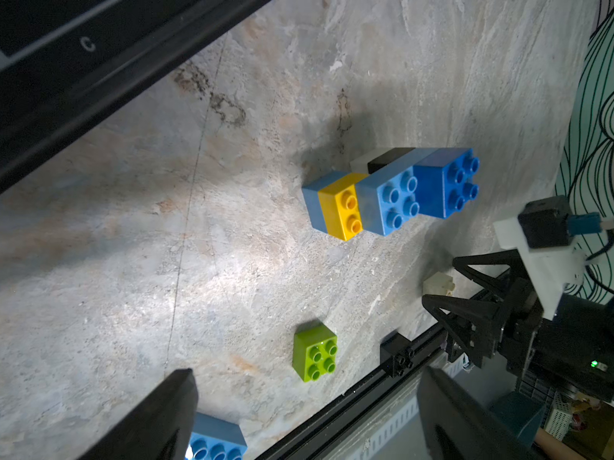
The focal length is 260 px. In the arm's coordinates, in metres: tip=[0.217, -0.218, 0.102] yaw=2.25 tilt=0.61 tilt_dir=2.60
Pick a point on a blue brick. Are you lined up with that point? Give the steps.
Blue brick: pixel (217, 442)
Spot straight below the gripper: (227, 281)
Error right in the image ≈ -0.021 m
Error up in the image ≈ -0.100 m
Image right, in the arm's axes = (cos(yaw), sin(yaw)) = (cos(2.25), sin(2.25)) = (-0.628, 0.778)
Image up, in the arm's axes = (-sin(yaw), cos(yaw)) = (-0.778, -0.628)
Move = error right * image right + error up * image up = -0.021 * (-0.628, 0.778) + (-0.100) * (-0.778, -0.628) = (0.091, 0.046) m
New position = tip + move = (0.217, -0.218) + (0.091, 0.046) = (0.308, -0.172) m
Length of the move = sqrt(0.091^2 + 0.046^2) = 0.102 m
Lined up (within 0.02 m)? 0.102 >= 0.02, so no
